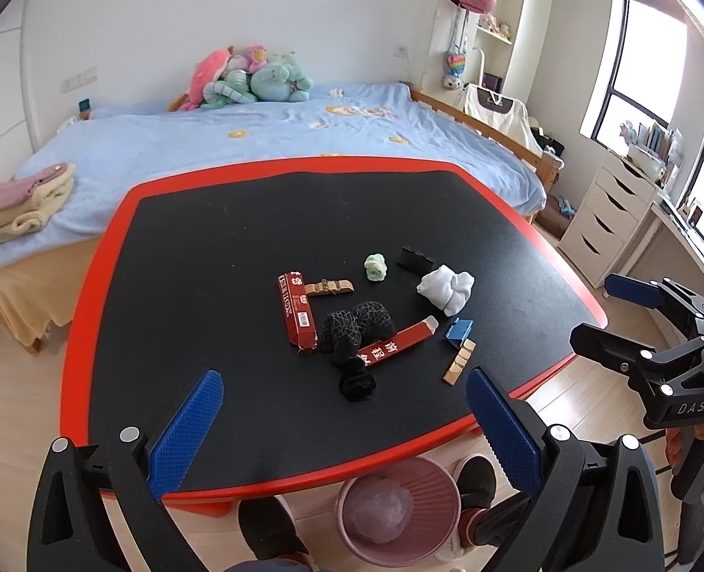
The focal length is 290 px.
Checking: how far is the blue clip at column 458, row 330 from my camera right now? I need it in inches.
From the lens, the blue clip at column 458, row 330 is about 11.2 in away.
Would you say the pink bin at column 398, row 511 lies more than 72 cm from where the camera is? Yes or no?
No
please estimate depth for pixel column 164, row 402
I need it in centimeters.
In this image, the depth of pixel column 164, row 402 is roughly 19.7 cm.
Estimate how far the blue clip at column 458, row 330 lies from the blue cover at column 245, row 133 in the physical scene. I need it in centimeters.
As the crow flies, the blue cover at column 245, row 133 to the blue clip at column 458, row 330 is 86.0 cm.
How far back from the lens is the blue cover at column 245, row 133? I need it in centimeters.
The camera sees the blue cover at column 245, row 133 at a depth of 79.9 cm.
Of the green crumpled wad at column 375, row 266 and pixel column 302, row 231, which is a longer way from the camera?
Between the green crumpled wad at column 375, row 266 and pixel column 302, row 231, the more distant from the lens is pixel column 302, row 231.
